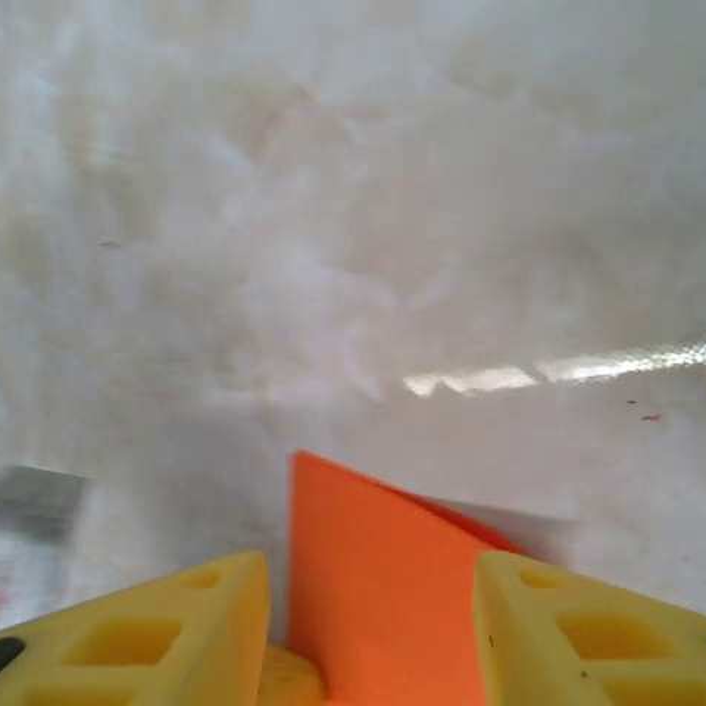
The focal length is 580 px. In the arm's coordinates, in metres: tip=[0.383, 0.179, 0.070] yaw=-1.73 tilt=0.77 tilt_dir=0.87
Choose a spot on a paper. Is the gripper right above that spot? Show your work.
Paper: pixel (355, 531)
Going straight down, the gripper lands at: (532, 485)
Error right in the picture ~ -0.059 m
Error up in the picture ~ -0.026 m
Picture right, in the arm's axes = (cos(yaw), sin(yaw)) = (cos(-1.73), sin(-1.73)) = (-0.159, -0.987)
Picture up, in the arm's axes = (-sin(yaw), cos(yaw)) = (0.987, -0.159)
Move = error right * picture right + error up * picture up = -0.059 * (-0.159, -0.987) + (-0.026) * (0.987, -0.159) = (-0.016, 0.062) m
New position = tip + move = (0.383, 0.179) + (-0.016, 0.062) = (0.367, 0.241) m
Length of the move = sqrt((-0.016)**2 + 0.062**2) = 0.064 m
Lined up (within 0.02 m)? 0.064 >= 0.02, so no
